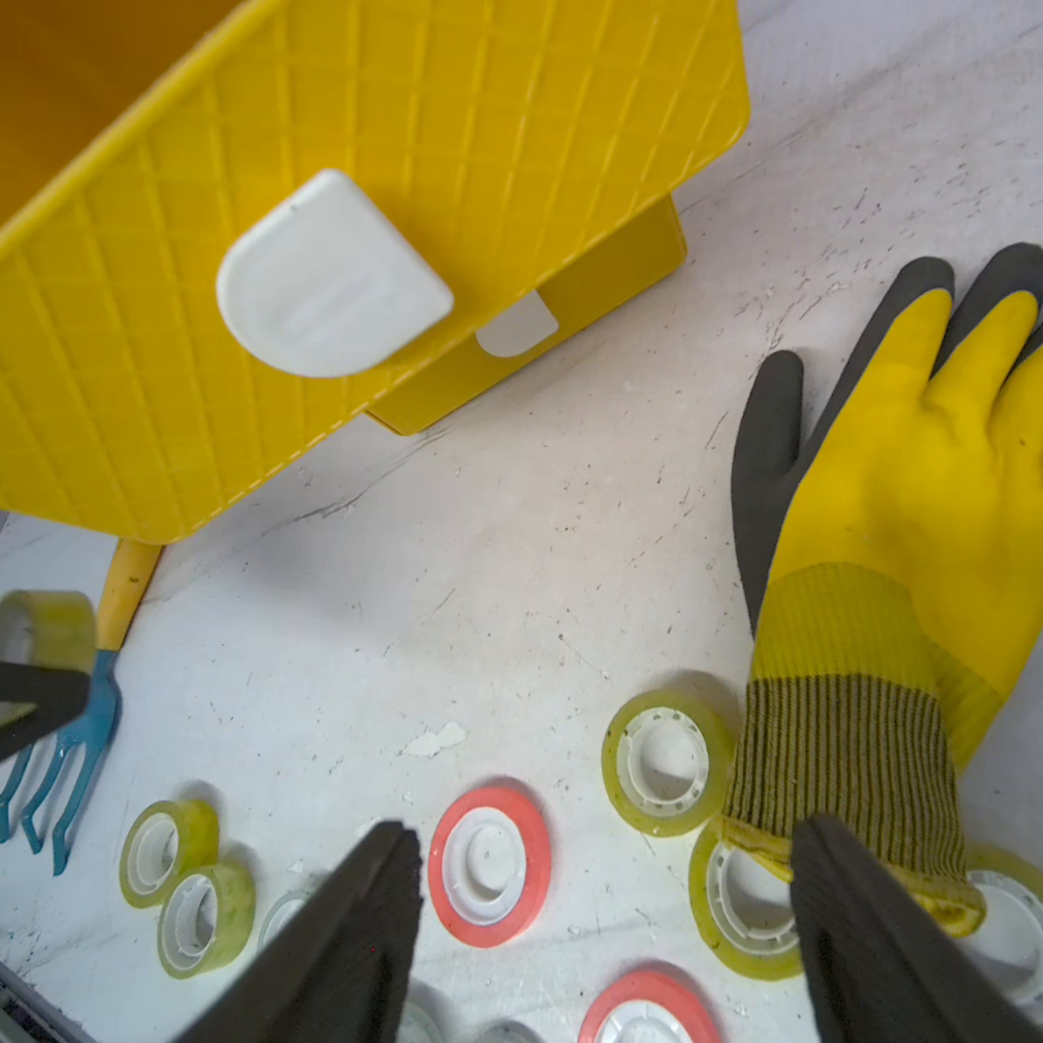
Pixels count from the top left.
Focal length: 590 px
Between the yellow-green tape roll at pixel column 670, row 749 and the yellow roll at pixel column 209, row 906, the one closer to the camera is the yellow-green tape roll.
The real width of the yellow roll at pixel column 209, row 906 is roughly 4.6 cm.
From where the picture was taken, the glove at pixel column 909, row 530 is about 19.7 cm away.
